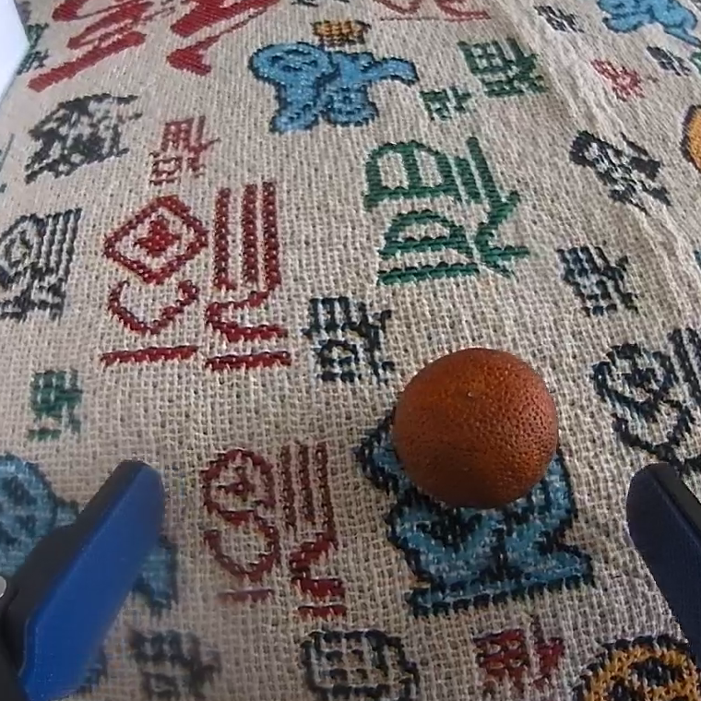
The range from the camera to the small orange at pixel (475,429) is 0.100 m.
The small orange at pixel (475,429) is roughly 0.031 m across.
